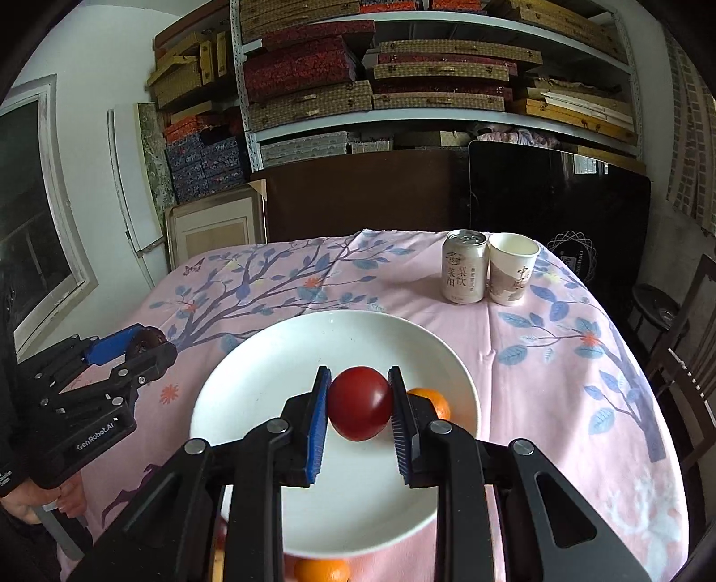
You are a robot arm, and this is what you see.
Query: Please report the distance between the lens and pixel (x=596, y=280).
[a] 1.793 metres
[b] 0.912 metres
Result: b
Query: Need depth of pixel (x=262, y=370) from the camera.
[a] 0.132 metres
[b] 0.285 metres
Result: b
Query: Pixel (x=398, y=270) or pixel (x=256, y=378), which one's closer?
[a] pixel (x=256, y=378)
[b] pixel (x=398, y=270)
Result: a
